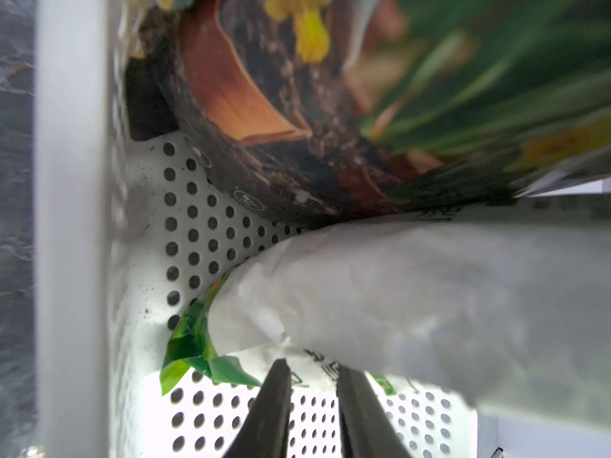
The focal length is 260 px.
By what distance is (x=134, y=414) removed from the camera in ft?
0.397

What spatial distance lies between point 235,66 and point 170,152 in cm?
9.4

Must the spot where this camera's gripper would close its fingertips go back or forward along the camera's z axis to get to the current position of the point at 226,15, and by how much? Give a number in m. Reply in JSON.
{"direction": "back", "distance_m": 0.044}

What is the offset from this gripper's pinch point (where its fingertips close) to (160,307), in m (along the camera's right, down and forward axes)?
(-0.074, -0.013, 0.035)

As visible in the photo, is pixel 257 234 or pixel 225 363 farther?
pixel 257 234

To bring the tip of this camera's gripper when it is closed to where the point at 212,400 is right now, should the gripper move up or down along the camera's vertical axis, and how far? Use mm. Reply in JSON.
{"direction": "down", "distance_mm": 42}

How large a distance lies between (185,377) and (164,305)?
0.039 meters

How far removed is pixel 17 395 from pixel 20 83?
114mm

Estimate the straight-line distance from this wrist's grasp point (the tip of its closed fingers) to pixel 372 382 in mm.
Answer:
24

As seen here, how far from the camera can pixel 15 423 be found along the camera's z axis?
10.3cm

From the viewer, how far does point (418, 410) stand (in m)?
0.231

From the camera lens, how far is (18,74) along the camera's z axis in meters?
0.102

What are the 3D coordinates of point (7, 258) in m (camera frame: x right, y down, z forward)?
(-0.113, 0.010, 0.101)

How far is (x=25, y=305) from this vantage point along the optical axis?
10.4 centimetres

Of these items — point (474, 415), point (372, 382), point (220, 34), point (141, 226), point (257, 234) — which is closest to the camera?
point (220, 34)

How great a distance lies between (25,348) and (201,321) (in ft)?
0.210

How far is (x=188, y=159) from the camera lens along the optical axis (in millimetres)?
138

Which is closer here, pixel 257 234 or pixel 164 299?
pixel 164 299

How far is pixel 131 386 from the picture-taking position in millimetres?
118

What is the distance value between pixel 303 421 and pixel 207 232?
0.152 meters

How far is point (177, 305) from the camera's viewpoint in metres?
0.136

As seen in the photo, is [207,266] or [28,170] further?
[207,266]

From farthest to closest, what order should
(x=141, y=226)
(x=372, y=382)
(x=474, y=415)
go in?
(x=474, y=415)
(x=141, y=226)
(x=372, y=382)

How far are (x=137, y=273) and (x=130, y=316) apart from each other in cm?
1.8

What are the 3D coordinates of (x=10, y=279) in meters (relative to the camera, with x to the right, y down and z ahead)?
(-0.113, 0.018, 0.101)

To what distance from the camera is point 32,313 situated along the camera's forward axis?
105 mm

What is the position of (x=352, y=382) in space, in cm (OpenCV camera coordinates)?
(1.4, 4.4, 7.9)
